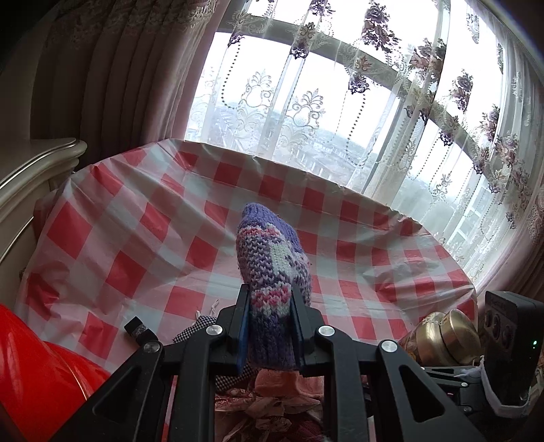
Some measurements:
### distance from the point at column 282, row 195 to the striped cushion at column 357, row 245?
I'd need a view that shows the striped cushion, and this one doesn't.

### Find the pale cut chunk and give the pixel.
I can't answer that: there isn't a pale cut chunk in the photo.

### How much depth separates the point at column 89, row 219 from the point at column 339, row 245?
about 31.2 cm

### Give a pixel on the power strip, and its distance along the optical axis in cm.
This image doesn't seem to have a power strip in it.

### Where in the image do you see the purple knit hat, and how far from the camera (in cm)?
column 272, row 269, 11.5 cm

